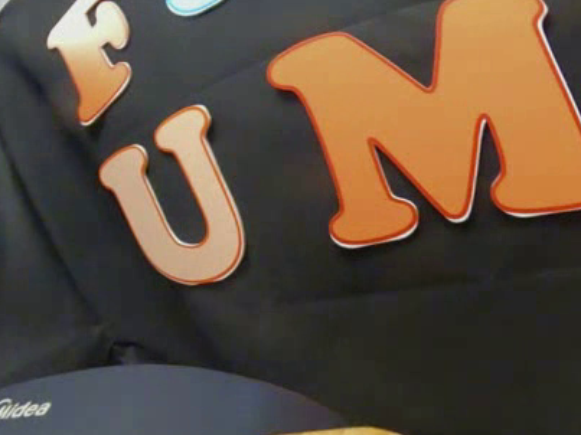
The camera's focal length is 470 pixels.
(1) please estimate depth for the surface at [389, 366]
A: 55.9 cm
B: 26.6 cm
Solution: A
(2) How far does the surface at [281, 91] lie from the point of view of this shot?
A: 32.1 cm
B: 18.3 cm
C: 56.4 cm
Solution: C
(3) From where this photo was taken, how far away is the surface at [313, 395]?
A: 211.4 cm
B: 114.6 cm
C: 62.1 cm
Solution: C
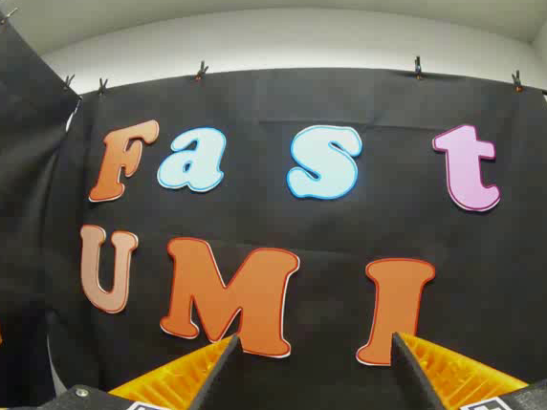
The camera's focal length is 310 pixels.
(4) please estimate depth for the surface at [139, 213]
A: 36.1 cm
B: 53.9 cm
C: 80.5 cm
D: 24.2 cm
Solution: C
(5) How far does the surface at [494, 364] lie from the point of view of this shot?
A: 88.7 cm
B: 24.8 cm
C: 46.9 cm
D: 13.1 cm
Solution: C
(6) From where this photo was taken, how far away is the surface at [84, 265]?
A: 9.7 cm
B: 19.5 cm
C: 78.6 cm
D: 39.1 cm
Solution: C
